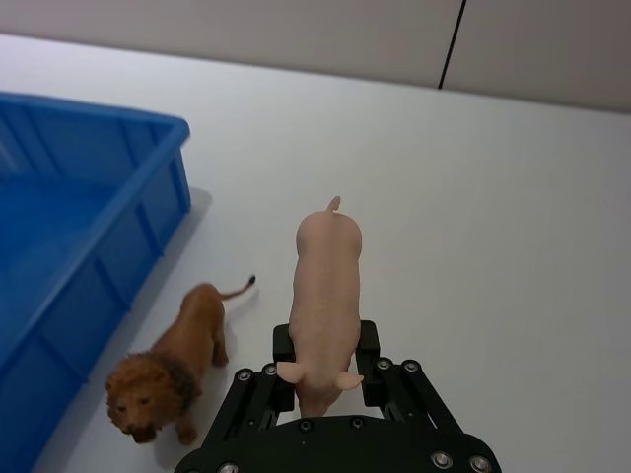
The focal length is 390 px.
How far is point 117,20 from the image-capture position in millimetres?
489

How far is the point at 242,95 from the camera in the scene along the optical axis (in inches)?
17.13

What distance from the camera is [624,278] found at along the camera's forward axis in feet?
0.92

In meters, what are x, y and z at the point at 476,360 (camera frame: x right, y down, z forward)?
(0.099, 0.075, 0.234)

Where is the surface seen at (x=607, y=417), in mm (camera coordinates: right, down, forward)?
(163, 100, 213)

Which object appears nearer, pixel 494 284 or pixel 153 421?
pixel 153 421

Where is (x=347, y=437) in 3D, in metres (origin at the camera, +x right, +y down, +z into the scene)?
(0.009, 0.055, 0.105)

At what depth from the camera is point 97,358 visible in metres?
0.22

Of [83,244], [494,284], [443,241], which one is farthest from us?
[443,241]

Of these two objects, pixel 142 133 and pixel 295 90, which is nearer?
pixel 142 133

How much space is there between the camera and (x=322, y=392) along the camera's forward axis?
14.5cm

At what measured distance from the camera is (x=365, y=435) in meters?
0.11

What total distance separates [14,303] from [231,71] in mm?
343

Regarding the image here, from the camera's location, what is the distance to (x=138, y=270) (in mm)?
253

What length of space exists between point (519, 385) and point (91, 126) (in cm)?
33.3

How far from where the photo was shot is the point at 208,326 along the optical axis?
0.20m

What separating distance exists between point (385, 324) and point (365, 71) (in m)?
0.35

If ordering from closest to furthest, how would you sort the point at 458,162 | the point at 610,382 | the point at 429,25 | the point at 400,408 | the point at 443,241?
the point at 400,408 < the point at 610,382 < the point at 443,241 < the point at 458,162 < the point at 429,25

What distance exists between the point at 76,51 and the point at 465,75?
19.24 inches

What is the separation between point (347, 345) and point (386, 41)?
41.3 centimetres

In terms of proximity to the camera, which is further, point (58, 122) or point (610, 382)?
point (58, 122)

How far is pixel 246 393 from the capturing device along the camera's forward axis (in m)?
0.14

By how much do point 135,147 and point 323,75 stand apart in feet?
0.90
